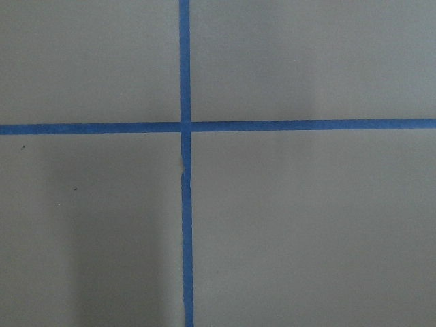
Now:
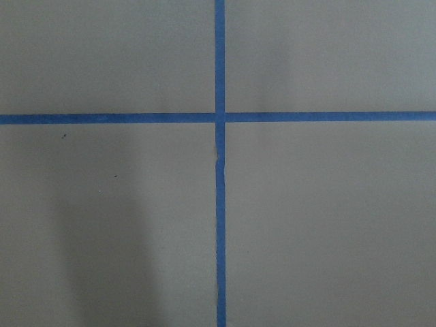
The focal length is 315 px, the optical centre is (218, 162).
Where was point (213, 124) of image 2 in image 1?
[178, 134]
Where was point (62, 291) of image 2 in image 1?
[18, 312]
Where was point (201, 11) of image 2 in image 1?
[164, 18]
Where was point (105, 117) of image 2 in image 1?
[66, 127]
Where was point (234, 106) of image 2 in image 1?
[200, 115]
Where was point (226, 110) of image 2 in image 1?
[192, 119]
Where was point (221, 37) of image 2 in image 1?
[186, 43]
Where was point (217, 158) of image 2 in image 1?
[183, 170]
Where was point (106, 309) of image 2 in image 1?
out of view
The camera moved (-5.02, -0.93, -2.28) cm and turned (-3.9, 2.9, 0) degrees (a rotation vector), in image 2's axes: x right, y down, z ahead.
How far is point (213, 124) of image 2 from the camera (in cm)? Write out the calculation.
In image 1: (178, 134)
Lens distortion: small
With the camera's turn undone = (178, 134) rotated by (3.9, -2.9, 0) degrees = (161, 112)
Disparity in x = 161 - 213 = -52 px
Pixels from centre = 161 - 218 = -57 px
Depth = (focal length * move right - pixels from centre * move ahead) / disparity = (315 * (-5.02) - (-57) * (-2.28)) / (-52) = (-1581.3 - 129.96) / (-52) = -1711.26 / (-52) = 32.9 cm
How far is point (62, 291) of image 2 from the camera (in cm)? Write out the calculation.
In image 1: (18, 312)
Lens distortion: small
With the camera's turn undone = (18, 312) rotated by (3.9, -2.9, 0) degrees = (1, 291)
Disparity in x = 1 - 62 = -61 px
Pixels from centre = 1 - 218 = -217 px
Depth = (focal length * move right - pixels from centre * move ahead) / disparity = (315 * (-5.02) - (-217) * (-2.28)) / (-61) = (-1581.3 - 494.76) / (-61) = -2076.06 / (-61) = 34.0 cm
